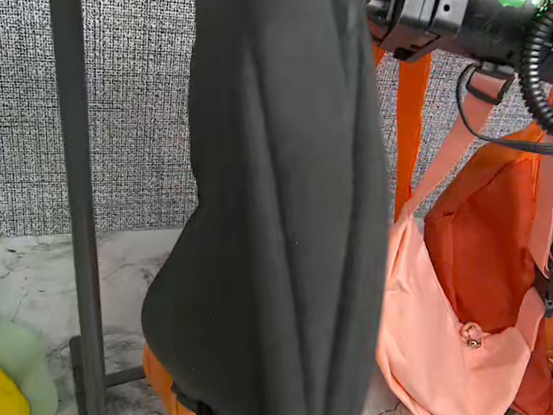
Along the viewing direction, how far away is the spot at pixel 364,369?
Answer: ~7.3 cm
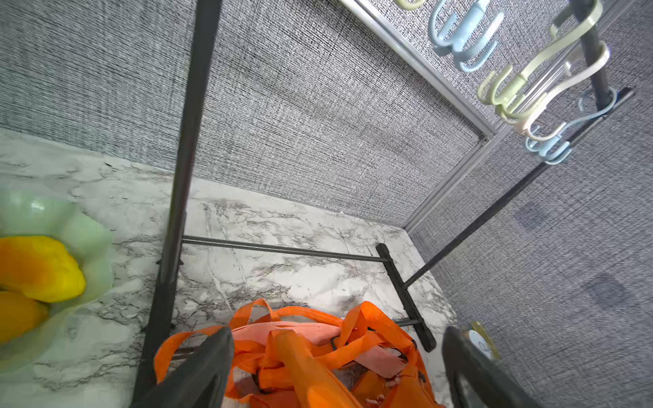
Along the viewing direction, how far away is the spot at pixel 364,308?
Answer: ~41.0 cm
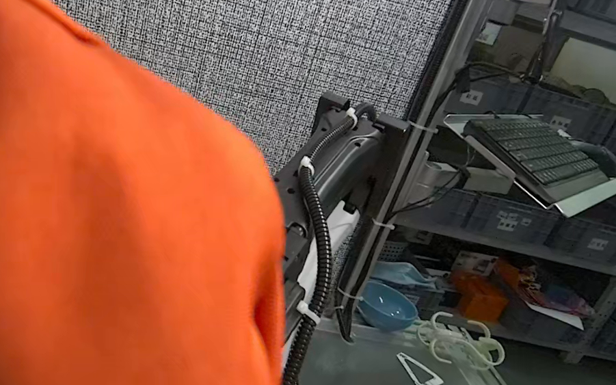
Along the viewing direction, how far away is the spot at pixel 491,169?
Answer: ~84.7 cm
